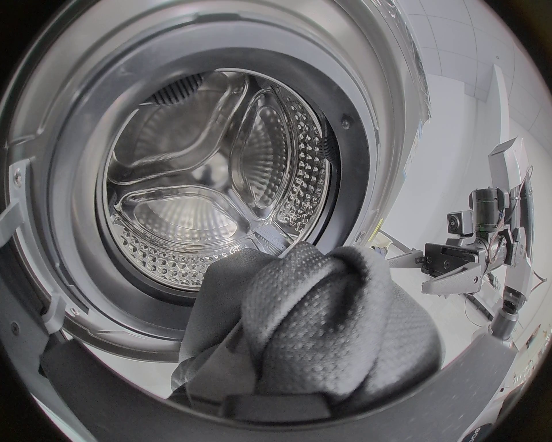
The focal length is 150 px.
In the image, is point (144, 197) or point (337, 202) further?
point (144, 197)

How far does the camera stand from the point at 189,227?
378mm

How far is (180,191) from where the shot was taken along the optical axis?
321 mm

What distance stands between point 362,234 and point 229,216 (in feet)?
1.134

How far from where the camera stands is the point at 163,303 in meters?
0.146

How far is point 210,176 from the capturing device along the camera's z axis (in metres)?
0.334

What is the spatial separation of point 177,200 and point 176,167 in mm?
87

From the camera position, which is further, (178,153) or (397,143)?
(178,153)

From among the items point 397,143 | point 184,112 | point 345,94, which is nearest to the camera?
point 345,94

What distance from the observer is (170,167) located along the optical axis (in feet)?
0.904

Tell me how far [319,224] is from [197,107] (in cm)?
34.9

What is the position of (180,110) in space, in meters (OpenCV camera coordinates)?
(-0.200, -0.230, 0.235)

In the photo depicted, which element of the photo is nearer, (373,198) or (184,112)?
(373,198)

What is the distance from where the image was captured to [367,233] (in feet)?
0.846

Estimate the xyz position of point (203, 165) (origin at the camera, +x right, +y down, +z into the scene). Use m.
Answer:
(-0.166, -0.126, 0.309)

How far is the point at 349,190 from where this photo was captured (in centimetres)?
19.0

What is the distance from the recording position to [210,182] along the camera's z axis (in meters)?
0.343

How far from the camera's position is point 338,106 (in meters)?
0.103

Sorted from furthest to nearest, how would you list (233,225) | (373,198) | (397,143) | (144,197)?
1. (233,225)
2. (144,197)
3. (373,198)
4. (397,143)

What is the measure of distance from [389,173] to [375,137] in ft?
0.321

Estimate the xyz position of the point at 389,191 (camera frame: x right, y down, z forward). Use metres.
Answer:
(0.197, -0.050, 0.218)

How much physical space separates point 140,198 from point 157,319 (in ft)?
0.978

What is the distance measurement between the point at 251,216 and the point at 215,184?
0.528 feet
